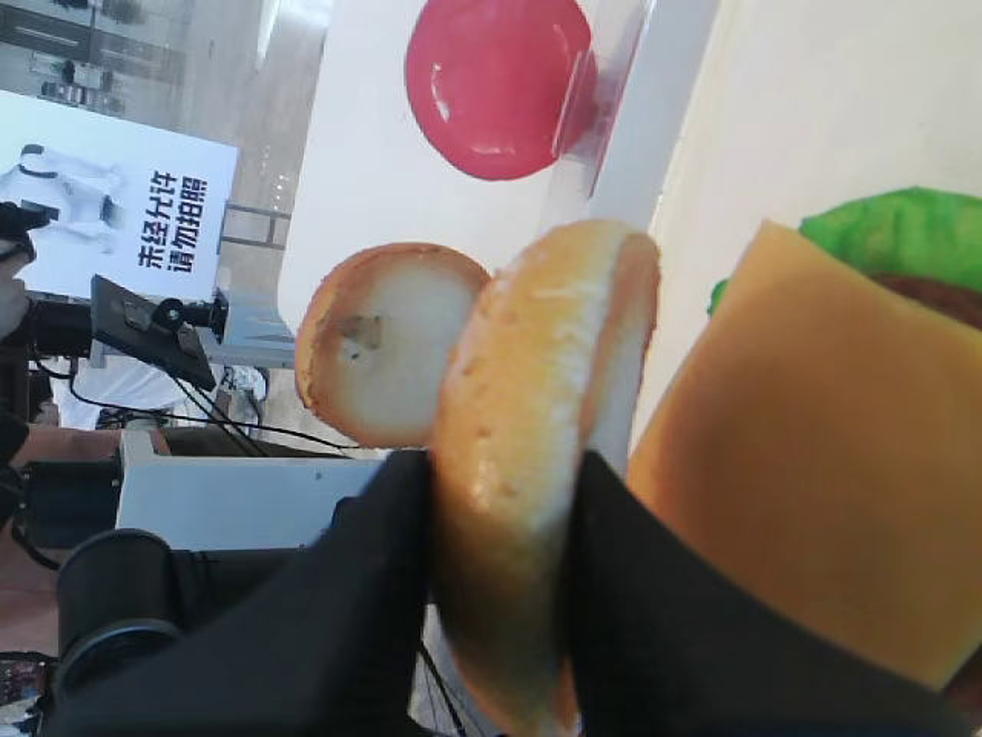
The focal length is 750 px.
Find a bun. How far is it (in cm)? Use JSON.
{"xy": [387, 315], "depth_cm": 31.4}
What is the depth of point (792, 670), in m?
0.061
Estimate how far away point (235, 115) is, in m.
4.383
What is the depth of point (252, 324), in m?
1.167
